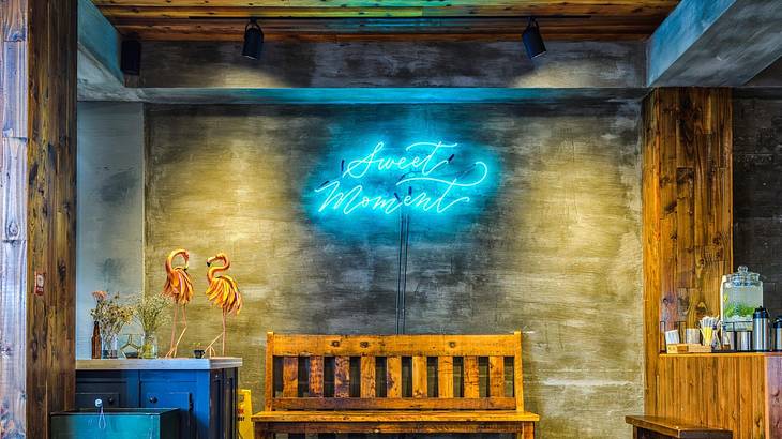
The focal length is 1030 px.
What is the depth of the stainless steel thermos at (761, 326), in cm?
613.3
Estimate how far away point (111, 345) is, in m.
6.25
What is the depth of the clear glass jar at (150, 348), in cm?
622.3
